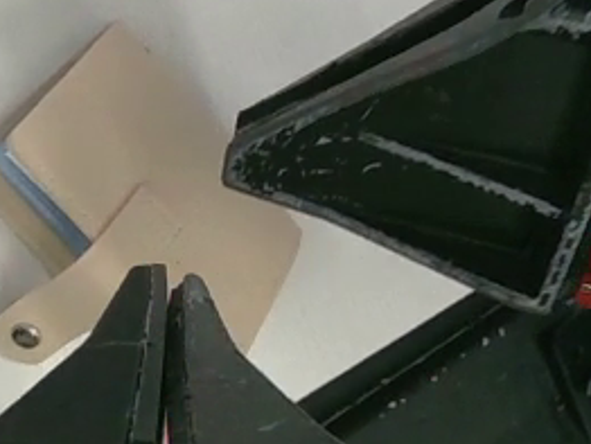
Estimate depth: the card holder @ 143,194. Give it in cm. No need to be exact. The depth is 29 cm.
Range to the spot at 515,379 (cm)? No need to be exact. Around 40 cm.
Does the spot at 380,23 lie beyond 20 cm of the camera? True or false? true
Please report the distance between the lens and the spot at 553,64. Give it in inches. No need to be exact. It's about 7 in away.
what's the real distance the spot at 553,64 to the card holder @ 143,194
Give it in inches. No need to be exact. Straight line: 6 in.
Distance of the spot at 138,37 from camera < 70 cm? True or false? true
